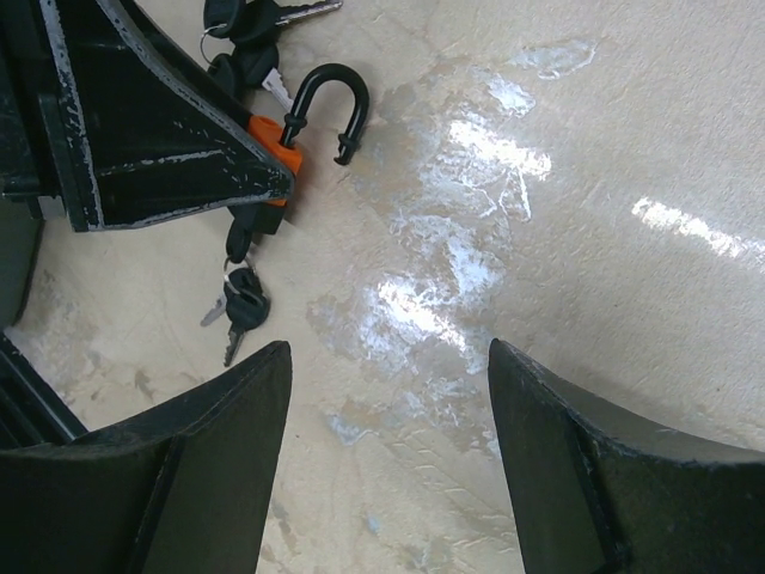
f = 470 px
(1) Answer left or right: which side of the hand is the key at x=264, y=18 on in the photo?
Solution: Left
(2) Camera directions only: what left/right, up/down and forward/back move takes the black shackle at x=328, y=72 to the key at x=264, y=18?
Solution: Left 1.4 in, up 1.6 in, forward 1.0 in
